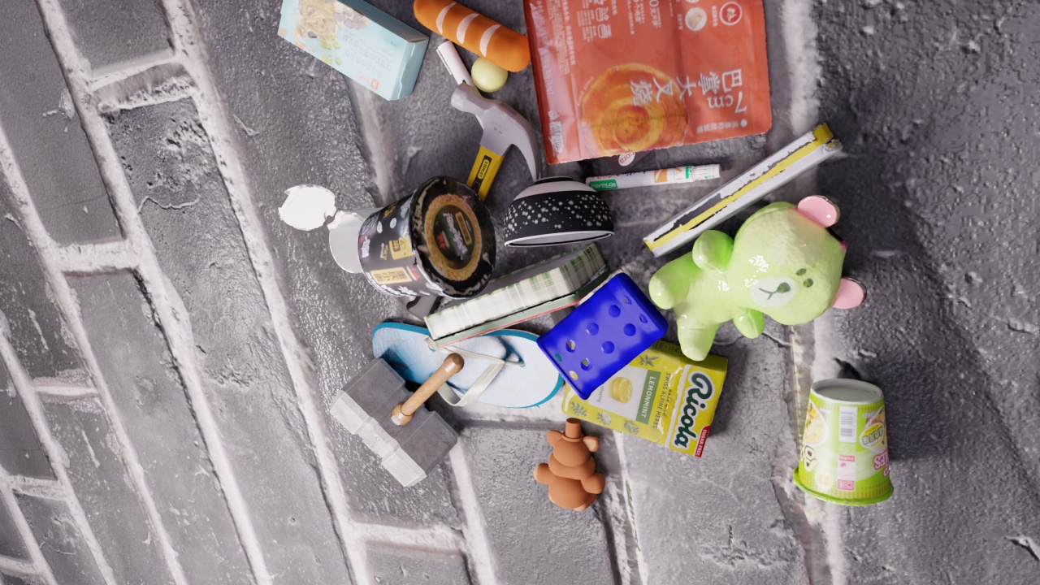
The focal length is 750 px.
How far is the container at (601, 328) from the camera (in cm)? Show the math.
Edges: (559, 371), (648, 298)
Actual size ~ 12.5 cm
Size in pixels = sqrt((648 - 559)**2 + (371 - 298)**2) = 115 px
Depth = focal length * actual size / size in pixels = 750 * 12.5 / 115 = 81.5 cm
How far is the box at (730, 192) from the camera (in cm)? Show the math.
Edges: (651, 250), (833, 135)
Actual size ~ 21.6 cm
Size in pixels = sqrt((833 - 651)**2 + (250 - 135)**2) = 215 px
Depth = focal length * actual size / size in pixels = 750 * 21.6 / 215 = 75.3 cm
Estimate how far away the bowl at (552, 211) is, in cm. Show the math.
Edges: (502, 221), (610, 210)
Actual size ~ 11.8 cm
Size in pixels = sqrt((610 - 502)**2 + (221 - 210)**2) = 109 px
Depth = focal length * actual size / size in pixels = 750 * 11.8 / 109 = 81.2 cm
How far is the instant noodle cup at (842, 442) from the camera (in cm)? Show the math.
Edges: (842, 378), (842, 505)
Actual size ~ 13.3 cm
Size in pixels = 505 - 378 = 127 px
Depth = focal length * actual size / size in pixels = 750 * 13.3 / 127 = 78.5 cm
